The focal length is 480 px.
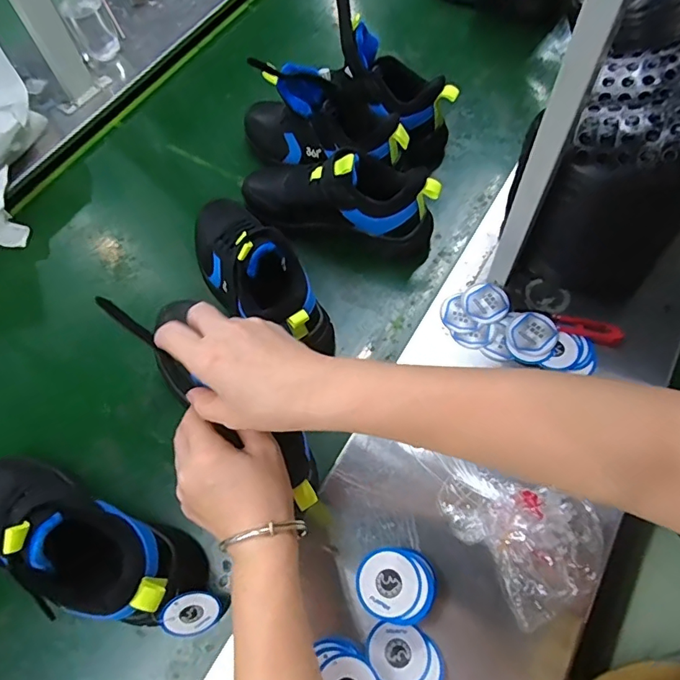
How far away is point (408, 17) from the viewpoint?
845mm

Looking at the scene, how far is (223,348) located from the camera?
1.027ft

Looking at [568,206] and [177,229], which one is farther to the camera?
[177,229]

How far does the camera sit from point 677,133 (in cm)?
38.5

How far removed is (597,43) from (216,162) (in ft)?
1.77

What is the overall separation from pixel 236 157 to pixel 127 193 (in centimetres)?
16.0

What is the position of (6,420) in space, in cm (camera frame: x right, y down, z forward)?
(-35.9, 8.7, 51.7)

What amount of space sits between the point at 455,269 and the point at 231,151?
1.261 feet

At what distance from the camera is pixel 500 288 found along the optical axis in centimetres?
51.9

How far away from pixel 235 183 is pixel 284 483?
45.1 centimetres

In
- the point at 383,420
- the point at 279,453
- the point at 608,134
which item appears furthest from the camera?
the point at 608,134

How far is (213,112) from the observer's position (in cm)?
74.4

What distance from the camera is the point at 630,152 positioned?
0.40m

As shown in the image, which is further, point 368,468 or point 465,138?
point 465,138

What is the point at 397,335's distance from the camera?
540 millimetres

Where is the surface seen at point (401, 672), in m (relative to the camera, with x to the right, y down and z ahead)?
(0.046, 0.251, 0.362)

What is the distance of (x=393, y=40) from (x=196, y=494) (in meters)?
0.81

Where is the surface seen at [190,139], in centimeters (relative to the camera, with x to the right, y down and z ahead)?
(-22.7, -30.4, 72.8)

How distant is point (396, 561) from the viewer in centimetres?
37.3

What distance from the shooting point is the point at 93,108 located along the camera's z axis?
0.71 m

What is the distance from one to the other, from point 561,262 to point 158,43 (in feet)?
2.35

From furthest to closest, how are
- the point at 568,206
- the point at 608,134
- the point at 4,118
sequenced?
the point at 4,118
the point at 568,206
the point at 608,134

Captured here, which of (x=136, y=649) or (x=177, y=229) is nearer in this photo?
(x=136, y=649)
